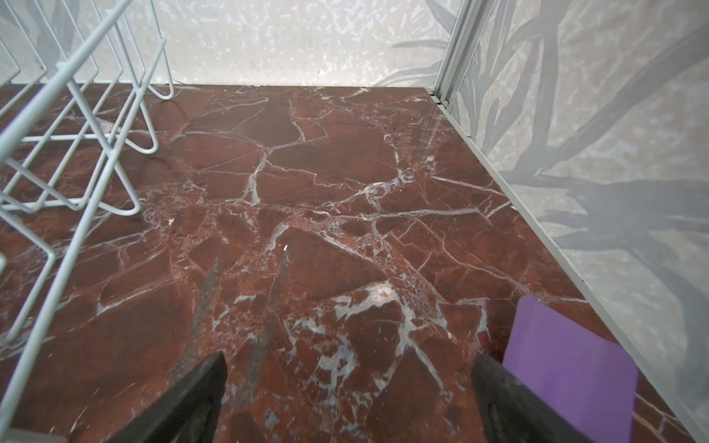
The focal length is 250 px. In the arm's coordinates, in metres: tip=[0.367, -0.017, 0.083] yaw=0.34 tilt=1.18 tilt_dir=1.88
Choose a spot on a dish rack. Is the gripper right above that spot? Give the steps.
Dish rack: pixel (67, 74)
Going straight down, the gripper lands at: (332, 399)
Gap right in the image: about -0.147 m
Gap up in the image: about 0.117 m
Image right, in the arm's axes = (cos(yaw), sin(yaw)) = (cos(0.34), sin(0.34)) = (0.943, 0.333)
Image up, in the arm's axes = (-sin(yaw), cos(yaw)) = (-0.333, 0.943)
Move = gap right * image right + gap up * image up = -0.147 * (0.943, 0.333) + 0.117 * (-0.333, 0.943) = (-0.178, 0.061) m
Goal = tip + move = (0.367, -0.017) + (-0.178, 0.061) = (0.189, 0.044) m
Length of the move = sqrt((-0.178)^2 + 0.061^2) = 0.188 m
Lined up (within 0.02 m)? 0.188 >= 0.02, so no
